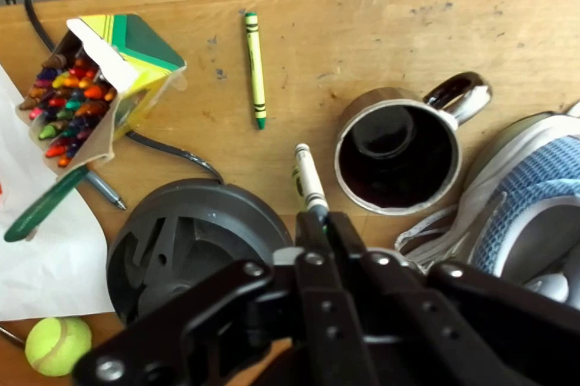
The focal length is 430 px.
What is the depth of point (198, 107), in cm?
36.5
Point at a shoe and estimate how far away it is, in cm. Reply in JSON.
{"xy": [534, 251], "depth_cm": 32.1}
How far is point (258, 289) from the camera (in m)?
0.114
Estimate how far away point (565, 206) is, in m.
0.293
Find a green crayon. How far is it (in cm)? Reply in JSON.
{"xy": [252, 21], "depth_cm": 32.3}
